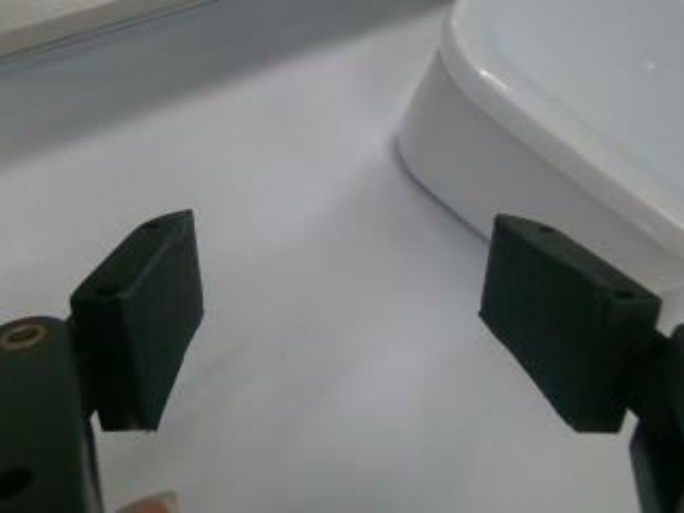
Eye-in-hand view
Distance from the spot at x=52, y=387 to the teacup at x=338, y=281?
Not visible
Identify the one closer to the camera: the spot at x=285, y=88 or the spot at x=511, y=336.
The spot at x=511, y=336
